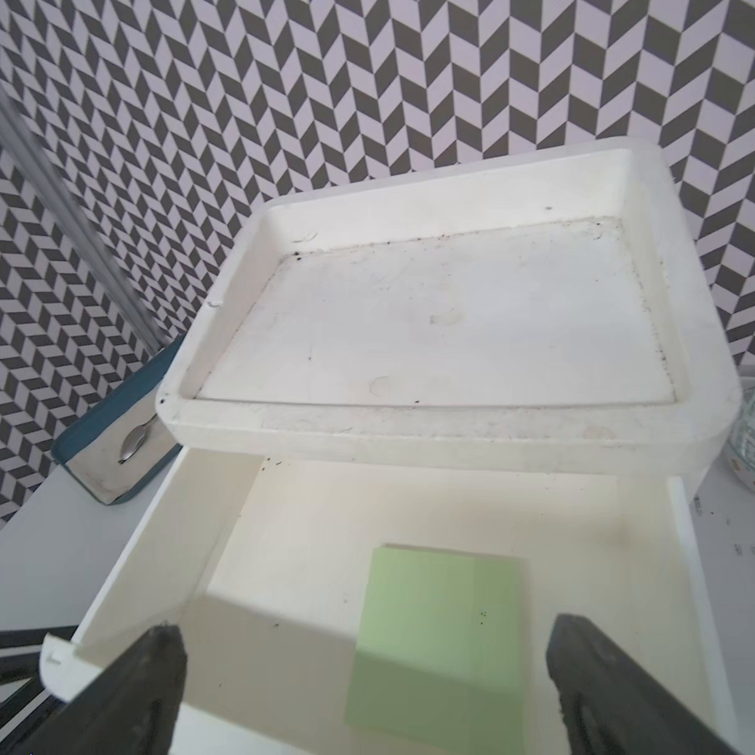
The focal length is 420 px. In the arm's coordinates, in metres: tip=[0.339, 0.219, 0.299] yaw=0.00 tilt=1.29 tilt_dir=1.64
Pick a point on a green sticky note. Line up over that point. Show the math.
Green sticky note: at (440, 664)
Spot straight below the gripper: (383, 693)
Gap right in the picture: about 0.016 m
Gap up in the picture: about 0.029 m
Picture right, in the arm's axes = (cos(yaw), sin(yaw)) = (cos(0.00), sin(0.00)) = (1.000, 0.000)
Picture up, in the arm's axes = (-sin(yaw), cos(yaw)) = (0.000, 1.000)
Move = gap right * picture right + gap up * picture up = 0.016 * (1.000, 0.000) + 0.029 * (0.000, 1.000) = (0.016, 0.029) m
New position = tip + move = (0.339, 0.219) + (0.016, 0.029) = (0.355, 0.248) m
Distance to move = sqrt(0.016^2 + 0.029^2) = 0.033 m
Already lined up (within 0.02 m)? 0.033 >= 0.02, so no
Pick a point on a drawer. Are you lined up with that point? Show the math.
Drawer: at (246, 554)
Spot straight below the gripper: (383, 693)
Gap right in the picture: about -0.094 m
Gap up in the picture: about 0.096 m
Picture right, in the arm's axes = (cos(yaw), sin(yaw)) = (cos(0.00), sin(0.00)) = (1.000, 0.000)
Picture up, in the arm's axes = (-sin(yaw), cos(yaw)) = (0.000, 1.000)
Move = gap right * picture right + gap up * picture up = -0.094 * (1.000, 0.000) + 0.096 * (0.000, 1.000) = (-0.094, 0.096) m
New position = tip + move = (0.339, 0.219) + (-0.094, 0.096) = (0.245, 0.315) m
Distance to move = sqrt((-0.094)^2 + 0.096^2) = 0.134 m
Lined up (within 0.02 m)? 0.134 >= 0.02, so no
